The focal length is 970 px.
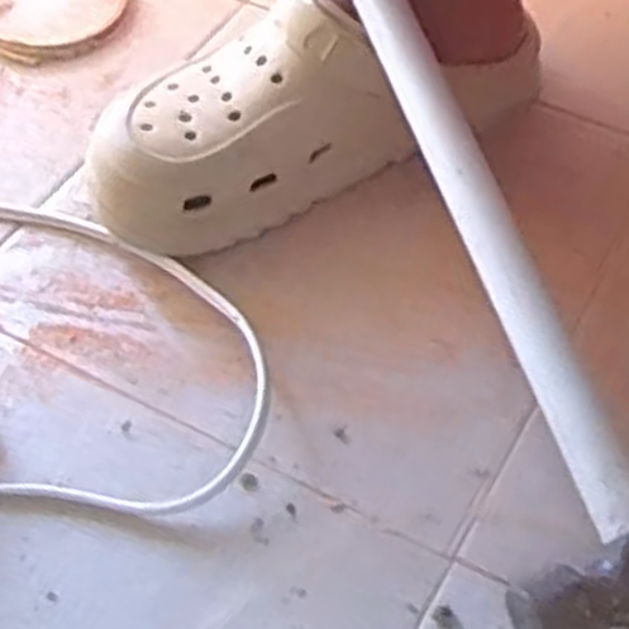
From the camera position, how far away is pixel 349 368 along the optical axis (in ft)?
1.570

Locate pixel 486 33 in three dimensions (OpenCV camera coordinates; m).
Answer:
(0.097, -0.157, 0.550)

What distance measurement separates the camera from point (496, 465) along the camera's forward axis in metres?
0.445

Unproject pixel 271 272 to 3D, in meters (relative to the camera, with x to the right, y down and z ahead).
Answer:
(-0.022, -0.022, 0.515)

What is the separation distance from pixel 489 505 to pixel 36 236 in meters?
0.284

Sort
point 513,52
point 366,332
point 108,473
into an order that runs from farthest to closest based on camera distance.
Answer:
point 513,52, point 366,332, point 108,473

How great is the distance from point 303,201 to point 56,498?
20.3 centimetres

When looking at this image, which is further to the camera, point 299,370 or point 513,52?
point 513,52

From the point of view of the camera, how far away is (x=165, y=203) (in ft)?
1.620

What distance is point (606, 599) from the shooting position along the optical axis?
368mm

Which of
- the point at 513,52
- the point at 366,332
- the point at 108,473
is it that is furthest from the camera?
the point at 513,52

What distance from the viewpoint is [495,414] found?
46.2cm

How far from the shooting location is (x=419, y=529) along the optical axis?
0.428 metres

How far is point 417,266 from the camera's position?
1.696 feet

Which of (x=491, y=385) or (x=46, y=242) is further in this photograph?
(x=46, y=242)

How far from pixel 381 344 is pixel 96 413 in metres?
0.143

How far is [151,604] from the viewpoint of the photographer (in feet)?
1.331

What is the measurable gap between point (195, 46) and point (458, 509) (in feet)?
1.207

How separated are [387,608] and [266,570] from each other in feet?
0.179

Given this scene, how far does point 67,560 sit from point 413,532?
151 mm

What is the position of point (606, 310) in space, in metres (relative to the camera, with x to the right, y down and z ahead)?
(0.150, -0.002, 0.494)

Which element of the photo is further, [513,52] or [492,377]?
[513,52]

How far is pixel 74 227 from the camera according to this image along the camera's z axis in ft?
1.781
